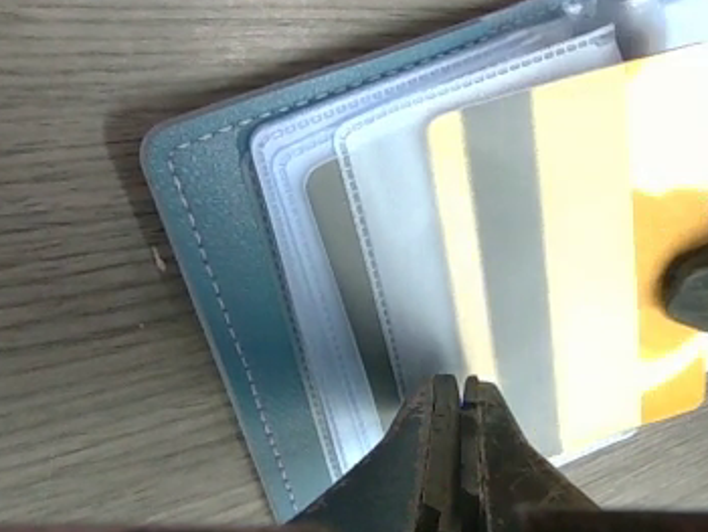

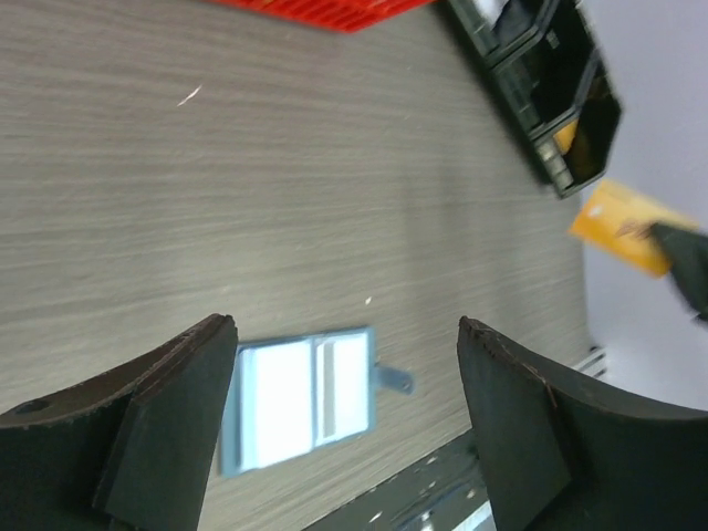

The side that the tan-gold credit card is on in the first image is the right.
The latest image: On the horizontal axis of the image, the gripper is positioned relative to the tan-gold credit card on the left.
